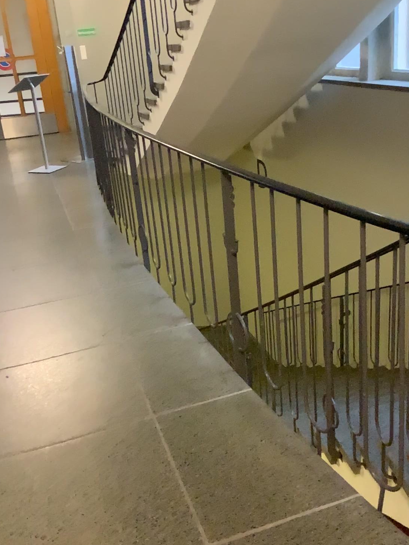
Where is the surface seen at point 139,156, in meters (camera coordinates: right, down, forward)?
(-0.37, -0.65, 3.34)

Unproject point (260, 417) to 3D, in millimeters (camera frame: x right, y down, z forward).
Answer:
(211, 547, 2277)

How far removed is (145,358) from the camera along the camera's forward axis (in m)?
2.77

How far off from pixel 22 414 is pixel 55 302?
110cm

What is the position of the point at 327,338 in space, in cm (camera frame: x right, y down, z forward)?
(48, 26, 232)

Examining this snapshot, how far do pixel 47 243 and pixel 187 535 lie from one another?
10.0 feet

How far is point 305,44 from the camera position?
4429 mm

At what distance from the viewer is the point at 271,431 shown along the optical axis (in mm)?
2186

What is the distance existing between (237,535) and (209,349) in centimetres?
112

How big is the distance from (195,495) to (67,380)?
0.95m

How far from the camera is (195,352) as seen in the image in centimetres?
279

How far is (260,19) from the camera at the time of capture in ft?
13.0

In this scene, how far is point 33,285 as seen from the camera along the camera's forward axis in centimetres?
372

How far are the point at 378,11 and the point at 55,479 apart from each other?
385cm

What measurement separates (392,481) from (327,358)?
1.63ft

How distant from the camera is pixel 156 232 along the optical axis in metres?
3.34

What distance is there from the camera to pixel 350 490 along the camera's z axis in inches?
75.8

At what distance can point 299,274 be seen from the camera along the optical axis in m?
2.05
